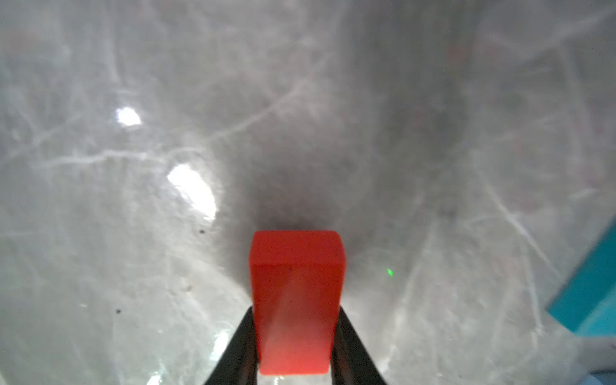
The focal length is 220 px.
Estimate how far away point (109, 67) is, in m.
0.063
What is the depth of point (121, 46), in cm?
6.2
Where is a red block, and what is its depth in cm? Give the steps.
Pixel: (298, 261)
Edge pixels: (253, 302), (339, 302)
Apparent size = 339 - 253 = 86 px
Physical size ~ 2.8 cm
Distance = focal length * physical size / apparent size = 220 * 2.8 / 86 = 7.2 cm
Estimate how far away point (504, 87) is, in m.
0.076
